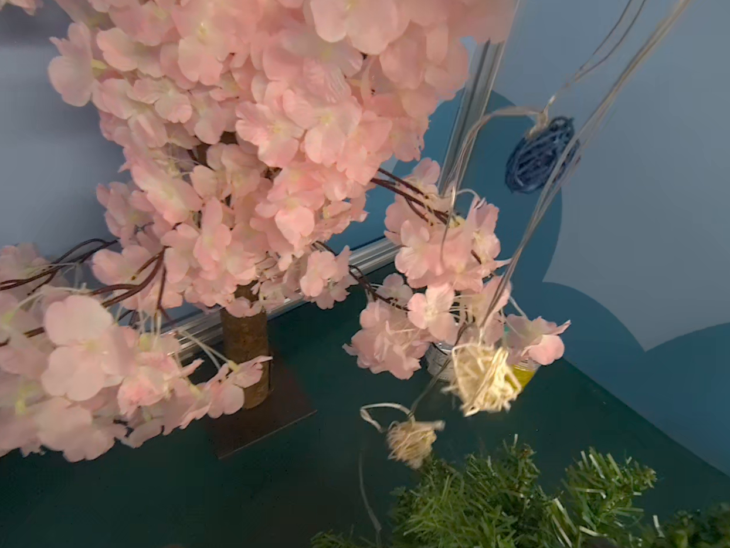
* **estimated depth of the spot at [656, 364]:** 65 cm
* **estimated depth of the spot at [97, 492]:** 43 cm
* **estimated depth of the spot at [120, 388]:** 20 cm
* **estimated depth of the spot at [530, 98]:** 68 cm
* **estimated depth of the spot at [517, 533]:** 19 cm
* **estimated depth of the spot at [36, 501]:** 42 cm
